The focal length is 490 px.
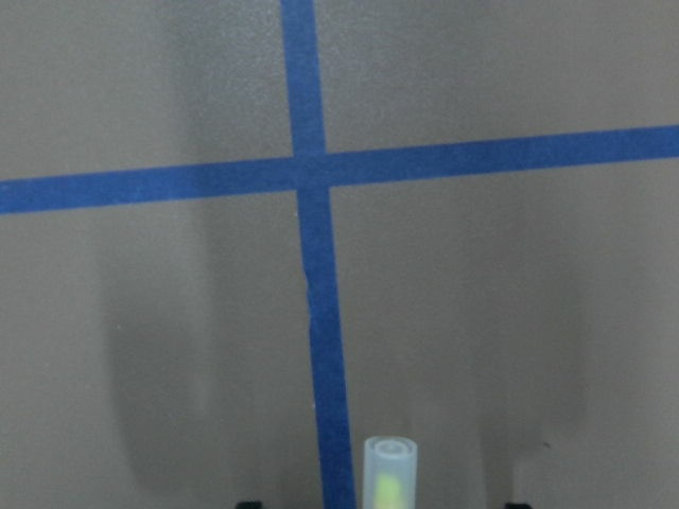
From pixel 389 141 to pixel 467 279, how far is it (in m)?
0.049

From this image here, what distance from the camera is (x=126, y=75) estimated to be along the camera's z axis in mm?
147

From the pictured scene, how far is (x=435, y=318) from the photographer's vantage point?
153 mm

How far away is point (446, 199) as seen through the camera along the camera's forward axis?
15.1cm

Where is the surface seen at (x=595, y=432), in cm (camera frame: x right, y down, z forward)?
(8.2, 5.7, 15.6)

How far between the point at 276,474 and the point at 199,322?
0.174 feet

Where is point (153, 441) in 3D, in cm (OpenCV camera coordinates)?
(-5.7, 5.8, 15.1)

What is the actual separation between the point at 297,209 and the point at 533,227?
73mm

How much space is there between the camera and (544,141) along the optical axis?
152 millimetres

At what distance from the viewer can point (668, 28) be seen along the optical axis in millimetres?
152

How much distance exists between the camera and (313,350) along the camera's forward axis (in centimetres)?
15.2

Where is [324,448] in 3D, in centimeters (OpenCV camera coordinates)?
(-0.5, 6.1, 15.3)

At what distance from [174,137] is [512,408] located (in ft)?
0.441

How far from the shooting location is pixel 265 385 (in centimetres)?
15.1

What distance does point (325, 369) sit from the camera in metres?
0.152

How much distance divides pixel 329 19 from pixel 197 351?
109 millimetres

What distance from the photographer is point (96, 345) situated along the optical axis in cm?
14.9

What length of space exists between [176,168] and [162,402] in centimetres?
7.2
